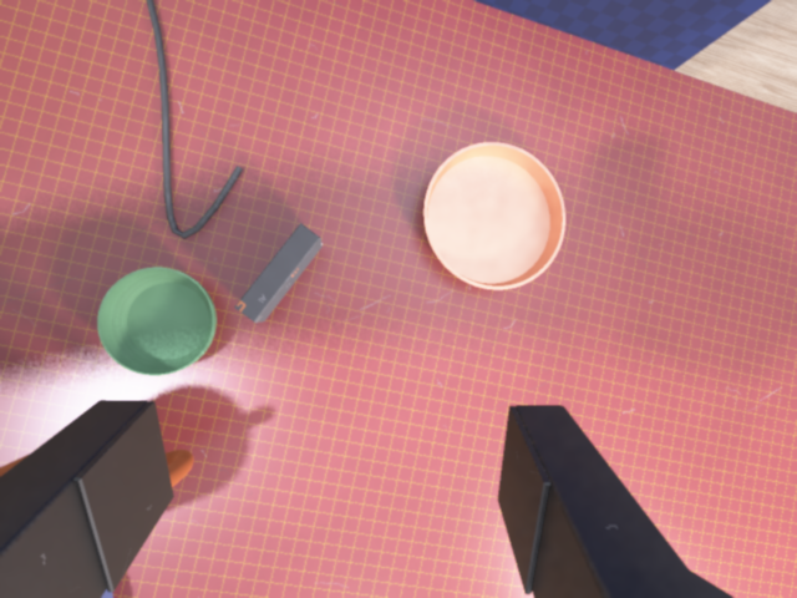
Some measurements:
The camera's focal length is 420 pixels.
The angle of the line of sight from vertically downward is 9°.
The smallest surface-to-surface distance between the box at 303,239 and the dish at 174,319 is 15 mm.
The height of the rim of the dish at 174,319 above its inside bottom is 18 mm.
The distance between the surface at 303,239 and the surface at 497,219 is 140 mm.
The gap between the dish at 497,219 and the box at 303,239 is 70 mm.
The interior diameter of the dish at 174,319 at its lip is 63 mm.
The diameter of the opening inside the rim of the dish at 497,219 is 98 mm.
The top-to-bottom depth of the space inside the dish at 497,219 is 12 mm.
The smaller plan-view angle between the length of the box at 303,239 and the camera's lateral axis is 54°.
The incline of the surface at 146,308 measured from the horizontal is 0°.
